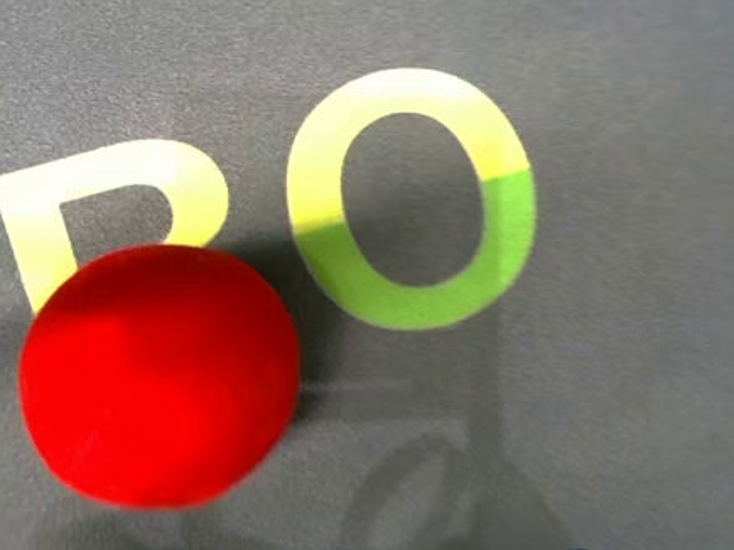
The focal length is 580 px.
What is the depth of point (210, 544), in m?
0.10
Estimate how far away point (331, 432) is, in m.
0.10
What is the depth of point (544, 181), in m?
0.10
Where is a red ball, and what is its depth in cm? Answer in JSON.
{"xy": [159, 382], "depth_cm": 6.9}
